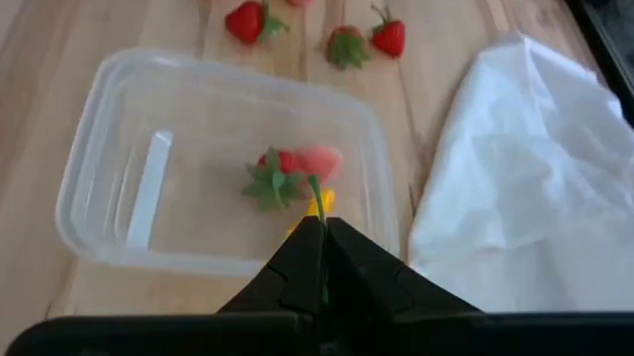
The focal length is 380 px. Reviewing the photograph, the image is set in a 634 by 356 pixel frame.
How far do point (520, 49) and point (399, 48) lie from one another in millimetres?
155

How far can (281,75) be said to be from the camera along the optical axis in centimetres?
31.9

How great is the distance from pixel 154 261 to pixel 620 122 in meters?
0.458

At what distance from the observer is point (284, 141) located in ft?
0.914

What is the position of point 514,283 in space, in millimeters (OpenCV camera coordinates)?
(154, 83, 310)

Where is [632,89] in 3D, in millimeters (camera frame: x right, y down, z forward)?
(420, -118, 528)

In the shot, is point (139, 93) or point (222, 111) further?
point (222, 111)

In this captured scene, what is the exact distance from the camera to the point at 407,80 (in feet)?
1.254

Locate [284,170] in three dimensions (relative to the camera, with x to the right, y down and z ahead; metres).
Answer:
(-0.021, -0.005, 0.239)

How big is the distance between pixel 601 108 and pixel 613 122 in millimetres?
33

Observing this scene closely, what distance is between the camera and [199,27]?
30.9 cm

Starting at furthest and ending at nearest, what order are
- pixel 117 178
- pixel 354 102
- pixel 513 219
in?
pixel 513 219
pixel 354 102
pixel 117 178

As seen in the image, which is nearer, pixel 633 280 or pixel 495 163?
pixel 633 280

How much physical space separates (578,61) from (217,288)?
1.905 ft

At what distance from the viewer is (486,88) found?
405mm

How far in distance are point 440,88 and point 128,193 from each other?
12.25 inches

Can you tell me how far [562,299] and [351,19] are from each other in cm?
31.3

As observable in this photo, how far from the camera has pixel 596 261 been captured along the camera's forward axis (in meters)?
0.306

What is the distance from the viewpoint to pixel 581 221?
0.325 m

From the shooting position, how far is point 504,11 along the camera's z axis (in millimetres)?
531

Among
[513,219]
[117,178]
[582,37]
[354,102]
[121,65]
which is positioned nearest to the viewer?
[121,65]

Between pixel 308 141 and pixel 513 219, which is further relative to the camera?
pixel 513 219

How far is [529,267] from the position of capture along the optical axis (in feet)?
1.060
